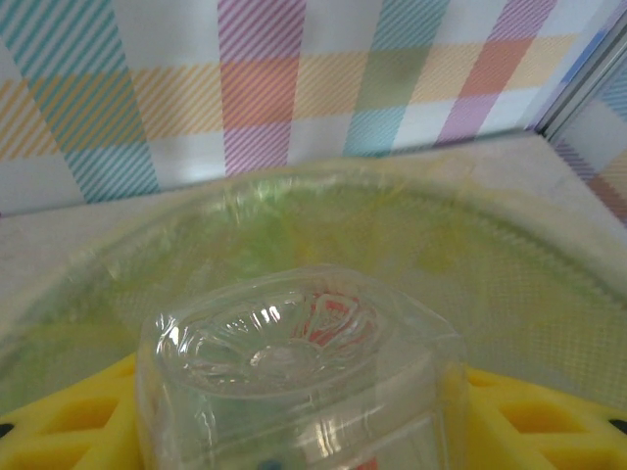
Q1. Which is further into the scene, the spot at (260,122) or the spot at (483,449)?
A1. the spot at (260,122)

Q2. Give me the range from the camera to the spot at (39,58). I need it in centimetres. A rough figure will do. Don't use digits.
A2. thirty-three centimetres

Q3. the depth at the spot at (357,137) in centimetres? A rough figure will do. Don't use digits.
A3. fifty-six centimetres

Q4. How far off is the spot at (279,165) from whoever took this picture in centimetres? A rough figure will do. Don't use digits.
A4. fifty-five centimetres

Q5. Guess how far the spot at (23,280) is from the lens. I need it in centimetres. A rough figure will do. Don't use digits.
A5. forty centimetres

Q6. Please report the distance between the lens and the spot at (203,427). I need it in centimetres. A rough figure will do. Don't use digits.
A6. six centimetres

